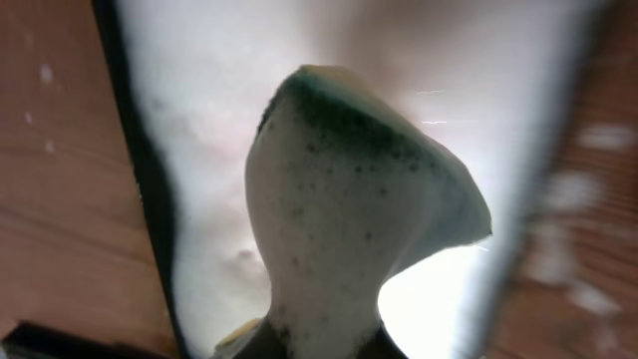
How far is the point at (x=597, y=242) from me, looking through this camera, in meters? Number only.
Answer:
0.175
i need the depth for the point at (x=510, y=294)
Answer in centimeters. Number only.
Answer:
20.0
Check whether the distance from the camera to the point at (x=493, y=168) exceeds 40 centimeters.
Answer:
No.
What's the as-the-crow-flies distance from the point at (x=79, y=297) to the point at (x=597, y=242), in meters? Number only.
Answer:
0.387
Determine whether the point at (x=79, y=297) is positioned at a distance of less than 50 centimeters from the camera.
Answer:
Yes.
